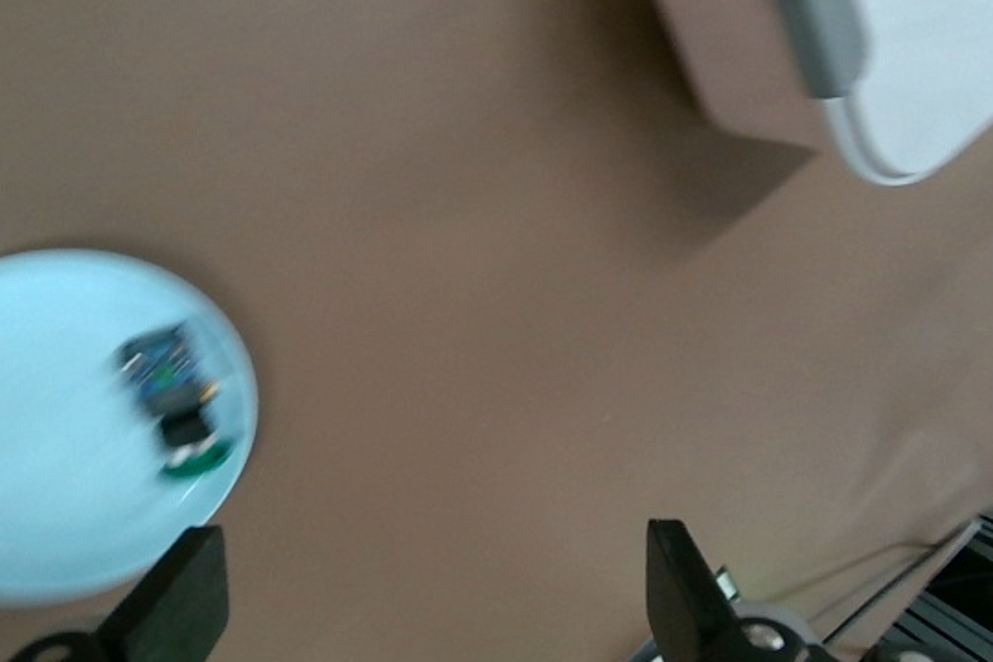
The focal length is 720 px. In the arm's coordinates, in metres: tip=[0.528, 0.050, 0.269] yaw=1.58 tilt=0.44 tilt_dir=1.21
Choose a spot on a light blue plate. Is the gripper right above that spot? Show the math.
Light blue plate: pixel (32, 495)
Going straight down, the gripper lands at: (275, 270)
Error right in the image ≈ -0.137 m
Error up in the image ≈ -0.105 m
Image right, in the arm's axes = (cos(yaw), sin(yaw)) = (cos(1.58), sin(1.58)) = (-0.009, 1.000)
Image up, in the arm's axes = (-sin(yaw), cos(yaw)) = (-1.000, -0.009)
Move = error right · image right + error up · image up = -0.137 · (-0.009, 1.000) + (-0.105) · (-1.000, -0.009) = (0.106, -0.136) m
Target = tip + move = (0.528, 0.050) + (0.106, -0.136) = (0.634, -0.086) m
Length of the move = √(0.106² + (-0.136)²) = 0.172 m
Lined up (within 0.02 m)? 0.172 ≥ 0.02, so no
